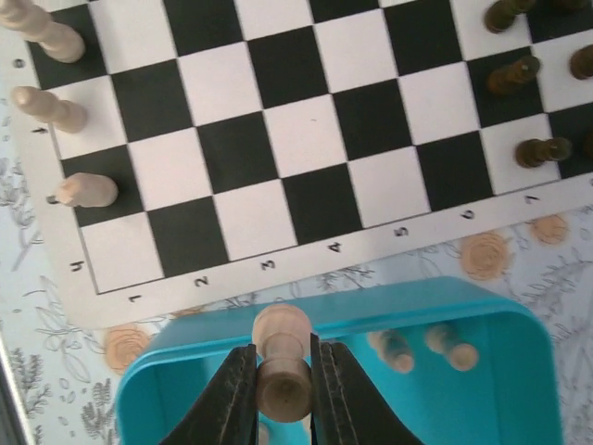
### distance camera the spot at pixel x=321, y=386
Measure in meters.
Around 0.07 m

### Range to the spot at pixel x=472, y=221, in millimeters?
Around 219 mm

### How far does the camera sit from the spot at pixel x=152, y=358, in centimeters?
Around 16 cm

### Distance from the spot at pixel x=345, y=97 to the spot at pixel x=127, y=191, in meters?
Around 0.13 m

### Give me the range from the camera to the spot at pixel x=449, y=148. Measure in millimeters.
Around 217 mm

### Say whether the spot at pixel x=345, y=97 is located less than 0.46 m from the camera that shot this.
Yep

